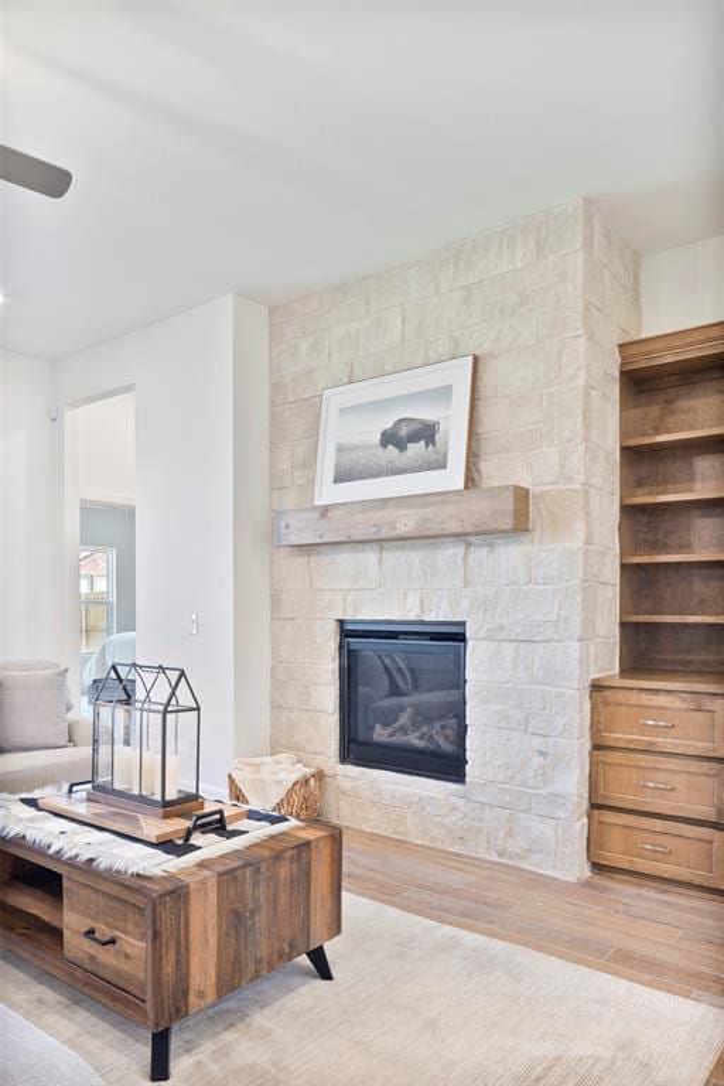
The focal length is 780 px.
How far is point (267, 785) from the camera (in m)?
3.824
